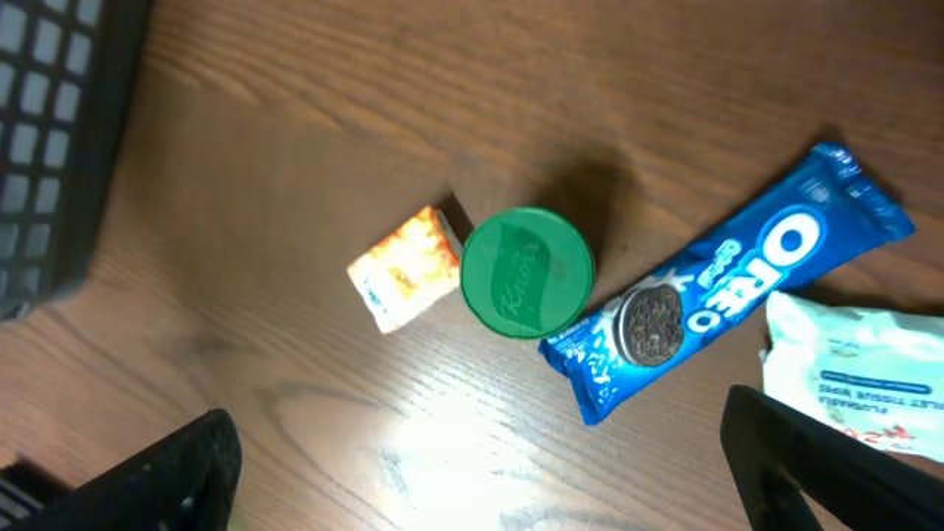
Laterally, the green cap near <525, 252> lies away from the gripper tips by three centimetres right.
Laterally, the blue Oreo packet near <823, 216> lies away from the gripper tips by eighteen centimetres right.
